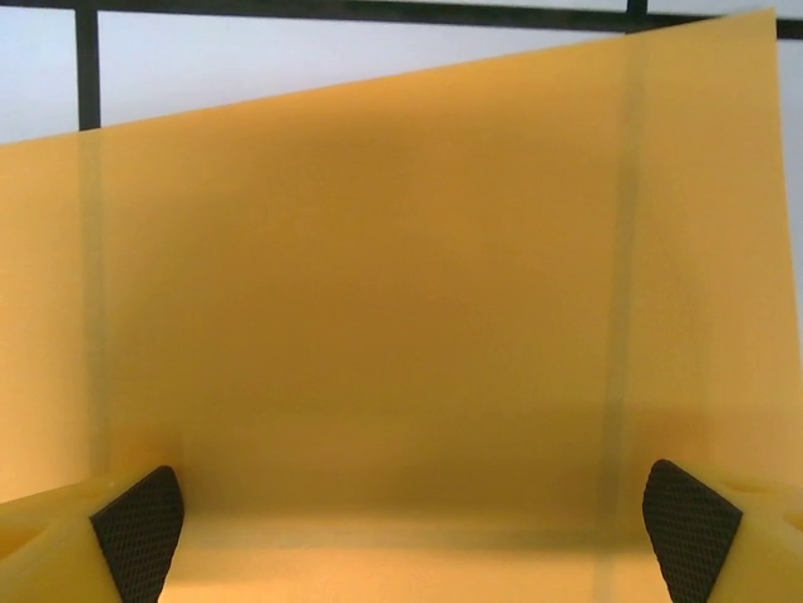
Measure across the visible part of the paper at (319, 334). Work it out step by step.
Physical size: about 14.9 cm
Edge pixels: (25, 357), (793, 299)
Size in pixels = sqrt((793 - 25)^2 + (357 - 299)^2) = 770 px
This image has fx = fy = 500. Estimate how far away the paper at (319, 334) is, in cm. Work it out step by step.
Depth = focal length * physical size / size in pixels = 500 * 14.9 / 770 = 9.7 cm
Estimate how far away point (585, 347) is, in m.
0.097
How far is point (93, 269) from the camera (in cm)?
9.2
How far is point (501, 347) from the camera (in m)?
0.096
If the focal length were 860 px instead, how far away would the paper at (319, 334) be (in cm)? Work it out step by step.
Depth = focal length * physical size / size in pixels = 860 * 14.9 / 770 = 16.6 cm
